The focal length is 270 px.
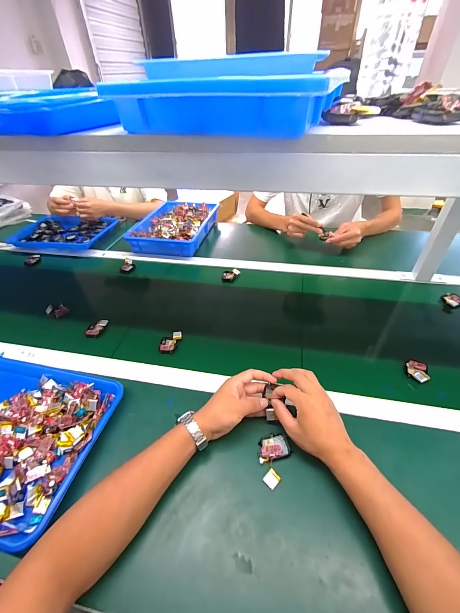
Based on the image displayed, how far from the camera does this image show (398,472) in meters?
0.421

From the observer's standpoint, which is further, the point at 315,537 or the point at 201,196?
the point at 201,196

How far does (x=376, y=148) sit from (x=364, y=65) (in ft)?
0.976

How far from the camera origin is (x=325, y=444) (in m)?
0.372

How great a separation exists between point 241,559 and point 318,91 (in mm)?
503

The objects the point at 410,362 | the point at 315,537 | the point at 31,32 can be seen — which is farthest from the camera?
the point at 31,32

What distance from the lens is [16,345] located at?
611mm

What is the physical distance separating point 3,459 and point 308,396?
475 mm

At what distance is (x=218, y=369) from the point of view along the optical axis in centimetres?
61.4

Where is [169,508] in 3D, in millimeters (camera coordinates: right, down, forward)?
(-85, 286, 383)

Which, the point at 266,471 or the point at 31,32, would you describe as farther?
the point at 31,32

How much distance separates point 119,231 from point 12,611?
3.198ft

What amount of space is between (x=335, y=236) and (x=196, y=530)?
0.779 m

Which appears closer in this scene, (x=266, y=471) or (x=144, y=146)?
(x=144, y=146)

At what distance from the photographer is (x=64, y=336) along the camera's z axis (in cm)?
62.4

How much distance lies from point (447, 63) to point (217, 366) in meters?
2.519

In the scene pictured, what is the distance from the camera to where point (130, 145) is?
29.6 cm

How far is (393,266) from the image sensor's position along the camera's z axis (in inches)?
31.76

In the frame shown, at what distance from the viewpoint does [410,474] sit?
415 millimetres

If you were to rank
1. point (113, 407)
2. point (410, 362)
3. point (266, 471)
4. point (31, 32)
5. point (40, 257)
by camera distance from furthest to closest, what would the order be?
point (31, 32), point (40, 257), point (410, 362), point (113, 407), point (266, 471)

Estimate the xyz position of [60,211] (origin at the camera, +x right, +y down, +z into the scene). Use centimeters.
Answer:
(-63.6, -35.5, 101.8)

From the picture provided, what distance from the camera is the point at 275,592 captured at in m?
0.318

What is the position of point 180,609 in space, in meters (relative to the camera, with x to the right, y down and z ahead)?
(-0.057, 0.350, 0.313)
